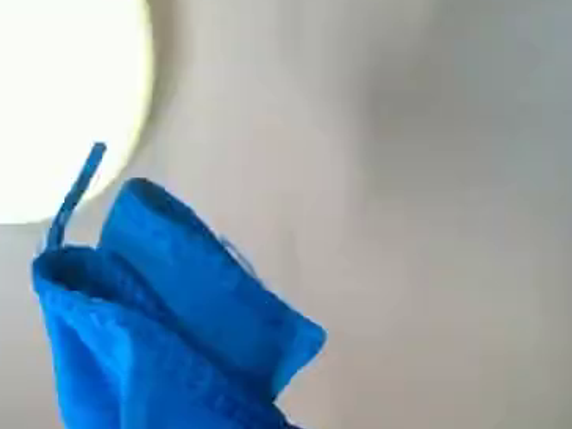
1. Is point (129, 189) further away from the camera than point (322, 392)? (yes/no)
No.
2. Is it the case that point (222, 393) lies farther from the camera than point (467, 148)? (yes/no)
No.
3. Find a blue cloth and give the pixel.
(173, 377)
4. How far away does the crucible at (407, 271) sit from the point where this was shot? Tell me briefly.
I don't see the crucible anywhere in the frame.
